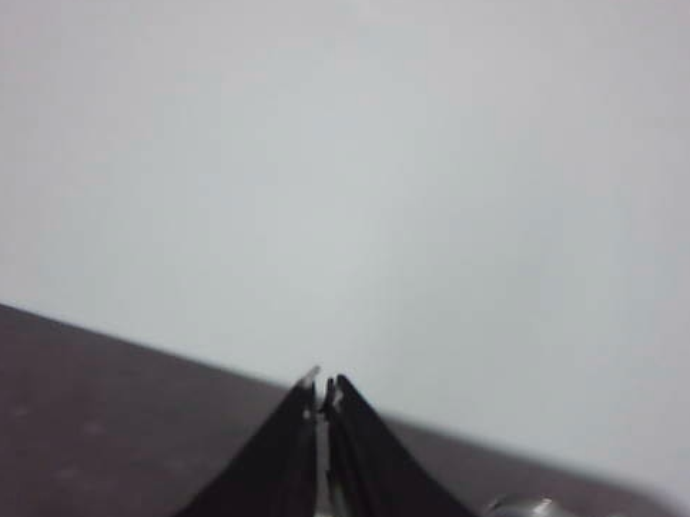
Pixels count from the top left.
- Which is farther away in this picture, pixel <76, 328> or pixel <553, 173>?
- pixel <553, 173>
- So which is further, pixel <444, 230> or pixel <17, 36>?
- pixel <444, 230>
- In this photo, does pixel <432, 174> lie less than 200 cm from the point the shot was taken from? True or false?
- true
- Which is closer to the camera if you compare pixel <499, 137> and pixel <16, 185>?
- pixel <16, 185>
